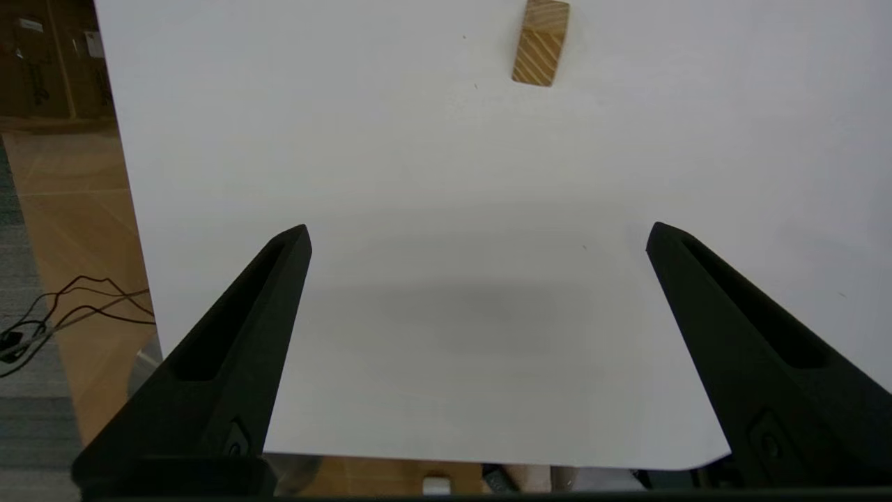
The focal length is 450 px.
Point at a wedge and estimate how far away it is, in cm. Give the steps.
Location: (541, 43)
Edges: (519, 37), (562, 46)
Apparent size = sqrt((562 - 519)^2 + (46 - 37)^2) = 44 px
Real size: about 2.5 cm
Distance from the camera = focal length * real size / apparent size = 450 * 2.5 / 44 = 25.6 cm
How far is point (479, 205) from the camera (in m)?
0.295
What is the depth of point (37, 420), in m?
1.368
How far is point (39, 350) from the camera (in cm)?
130.4
